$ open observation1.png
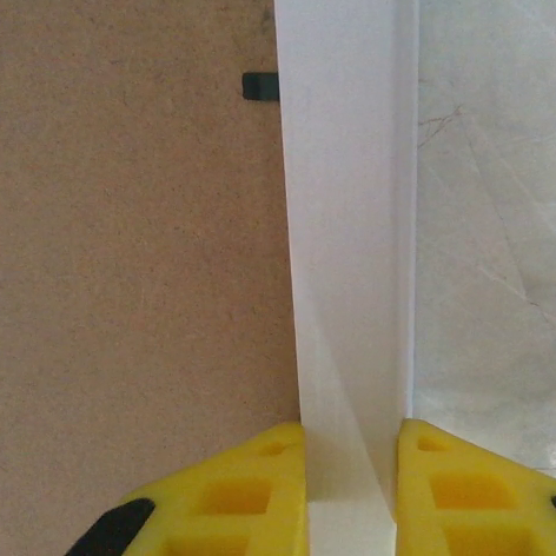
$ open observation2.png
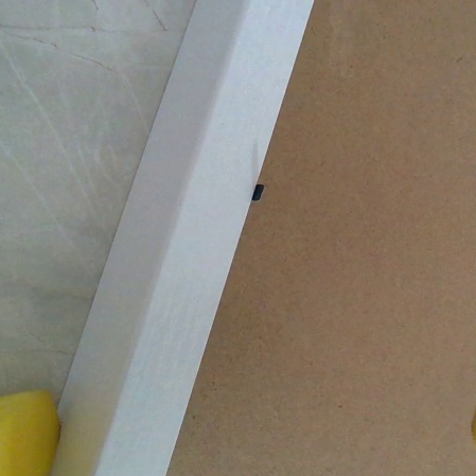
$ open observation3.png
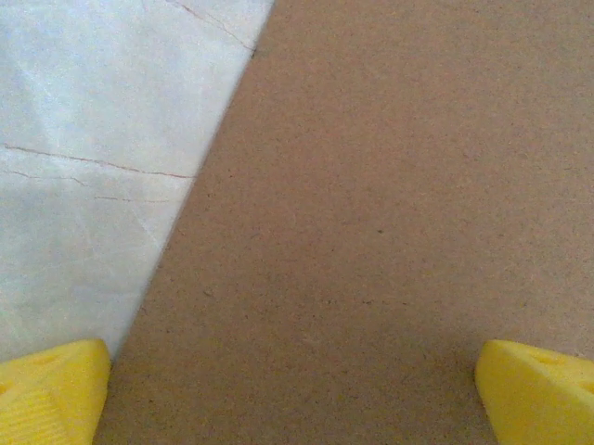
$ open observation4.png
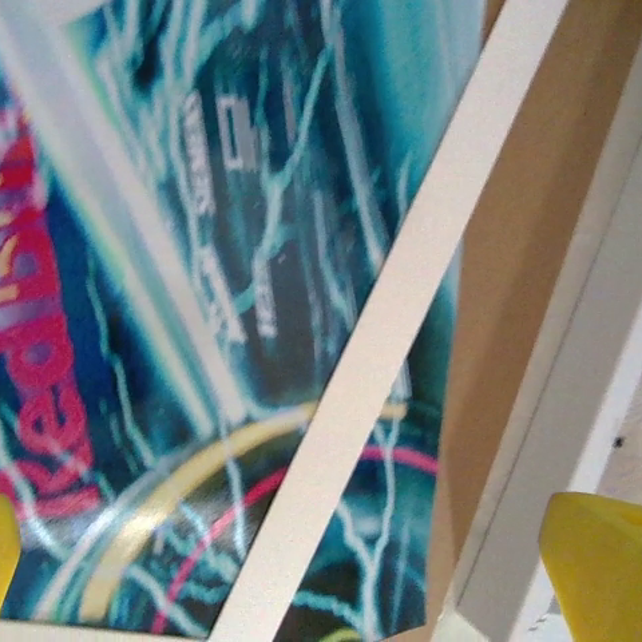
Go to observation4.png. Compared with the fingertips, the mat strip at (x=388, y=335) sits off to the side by 0.038 m to the right.
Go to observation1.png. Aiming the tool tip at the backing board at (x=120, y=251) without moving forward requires 0.055 m to the left and 0.028 m up.
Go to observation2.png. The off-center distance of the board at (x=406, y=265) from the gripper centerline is 0.066 m to the right.
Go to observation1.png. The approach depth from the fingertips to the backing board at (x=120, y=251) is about 0.036 m.
